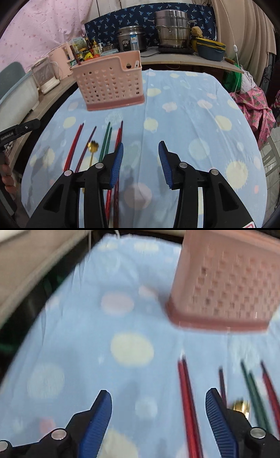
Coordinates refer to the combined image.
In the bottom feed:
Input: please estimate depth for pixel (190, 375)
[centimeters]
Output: 24.3
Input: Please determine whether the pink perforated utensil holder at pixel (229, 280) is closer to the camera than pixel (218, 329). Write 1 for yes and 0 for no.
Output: 1
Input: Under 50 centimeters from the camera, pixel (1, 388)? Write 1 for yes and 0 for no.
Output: 1
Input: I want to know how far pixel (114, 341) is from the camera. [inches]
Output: 10.4
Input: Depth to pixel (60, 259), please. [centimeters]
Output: 36.7
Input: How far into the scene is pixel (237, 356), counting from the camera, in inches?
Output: 10.6
